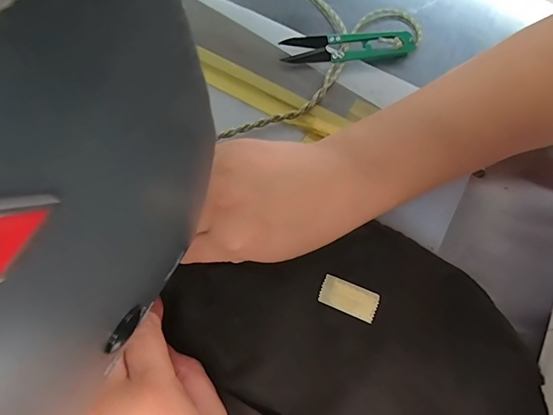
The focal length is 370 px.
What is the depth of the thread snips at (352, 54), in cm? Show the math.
Endpoints: (279, 45), (414, 39)
Actual size ≈ 10.8 cm
Apparent size = √((414 − 279)² + (45 − 39)²) = 135 px
Depth = focal length × actual size / apparent size = 370 × 10.8 / 135 = 29.6 cm
